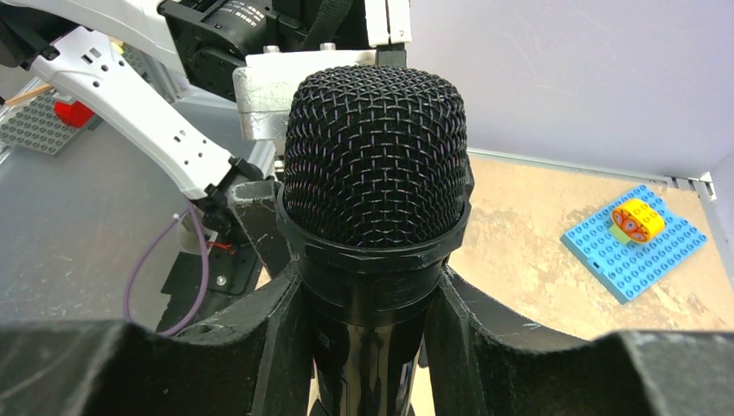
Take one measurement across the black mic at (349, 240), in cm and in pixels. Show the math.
Real span ≈ 4.1 cm
Edge pixels: (288, 240), (461, 240)
Span in pixels = 461 - 288 = 173 px
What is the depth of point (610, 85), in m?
0.59
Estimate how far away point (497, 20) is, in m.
0.54
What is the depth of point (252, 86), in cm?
12.4
